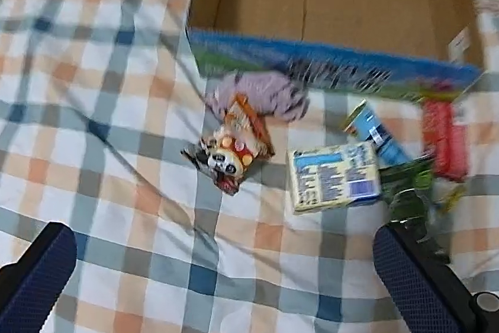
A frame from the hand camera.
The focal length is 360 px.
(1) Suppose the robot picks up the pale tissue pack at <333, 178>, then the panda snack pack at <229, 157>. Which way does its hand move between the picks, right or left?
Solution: left
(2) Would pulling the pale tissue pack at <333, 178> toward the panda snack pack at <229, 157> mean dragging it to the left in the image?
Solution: yes
